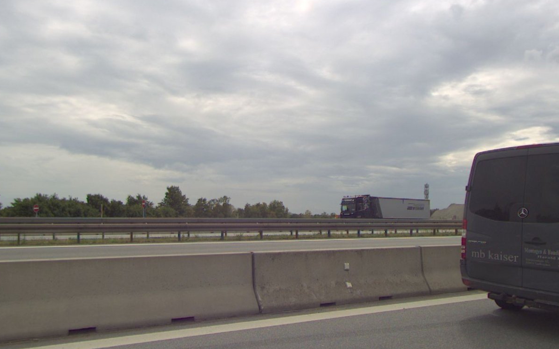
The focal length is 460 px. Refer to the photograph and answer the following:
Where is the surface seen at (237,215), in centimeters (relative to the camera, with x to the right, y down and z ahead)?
(-192, 179, 2042)

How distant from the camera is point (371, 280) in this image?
7673 millimetres

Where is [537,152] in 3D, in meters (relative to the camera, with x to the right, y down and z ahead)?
(2.63, -0.21, 4.90)

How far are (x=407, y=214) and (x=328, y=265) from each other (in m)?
1.73

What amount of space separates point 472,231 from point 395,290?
2768mm

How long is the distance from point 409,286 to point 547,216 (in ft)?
5.95

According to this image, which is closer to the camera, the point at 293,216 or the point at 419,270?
the point at 419,270

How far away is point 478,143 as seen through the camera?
211 inches

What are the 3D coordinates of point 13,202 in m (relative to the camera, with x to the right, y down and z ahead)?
(-29.62, 2.91, 49.11)

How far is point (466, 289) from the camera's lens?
5.23m

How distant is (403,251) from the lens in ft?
19.7

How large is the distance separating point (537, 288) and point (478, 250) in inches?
26.1

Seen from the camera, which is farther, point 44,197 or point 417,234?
point 44,197

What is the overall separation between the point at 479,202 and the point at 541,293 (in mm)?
1113

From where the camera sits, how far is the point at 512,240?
194 inches

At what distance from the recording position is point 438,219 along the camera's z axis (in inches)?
222

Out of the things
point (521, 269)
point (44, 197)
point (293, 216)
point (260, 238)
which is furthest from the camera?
point (44, 197)

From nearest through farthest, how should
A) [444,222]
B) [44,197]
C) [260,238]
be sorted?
[444,222] < [260,238] < [44,197]

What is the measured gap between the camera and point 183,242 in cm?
1647

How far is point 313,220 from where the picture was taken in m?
22.4

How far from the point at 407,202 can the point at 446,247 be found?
0.84 metres

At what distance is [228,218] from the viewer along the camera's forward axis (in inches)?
791

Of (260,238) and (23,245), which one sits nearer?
(23,245)
